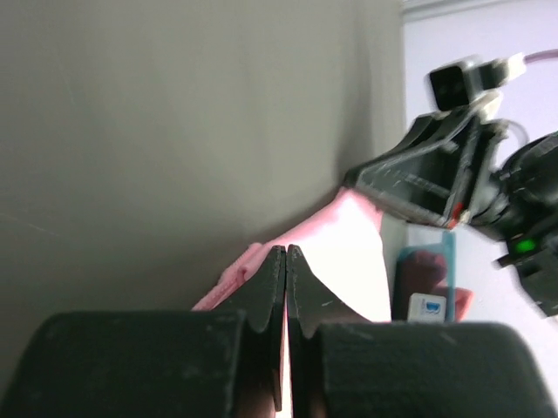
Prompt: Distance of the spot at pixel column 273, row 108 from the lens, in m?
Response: ~0.165 m.

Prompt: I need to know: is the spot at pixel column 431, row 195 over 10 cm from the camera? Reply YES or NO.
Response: YES.

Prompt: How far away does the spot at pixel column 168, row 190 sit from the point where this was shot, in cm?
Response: ~10.5 cm.

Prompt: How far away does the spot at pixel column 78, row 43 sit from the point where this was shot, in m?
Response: ~0.078 m.

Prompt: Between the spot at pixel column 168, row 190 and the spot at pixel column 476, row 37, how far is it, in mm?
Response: ~654 mm.

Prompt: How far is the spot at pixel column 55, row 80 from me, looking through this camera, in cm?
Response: ~7.4 cm.

